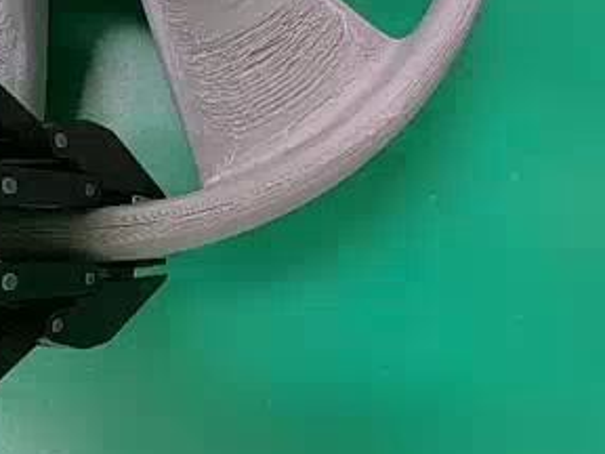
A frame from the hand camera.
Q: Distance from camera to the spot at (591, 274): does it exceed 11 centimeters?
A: Yep
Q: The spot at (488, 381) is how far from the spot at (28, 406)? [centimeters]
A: I get 25.4 centimeters.
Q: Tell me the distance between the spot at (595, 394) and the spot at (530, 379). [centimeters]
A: Around 4.6 centimeters.
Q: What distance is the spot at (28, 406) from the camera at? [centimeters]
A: Close to 25.1 centimeters.
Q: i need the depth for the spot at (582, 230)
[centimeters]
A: 26.5 centimeters from the camera.
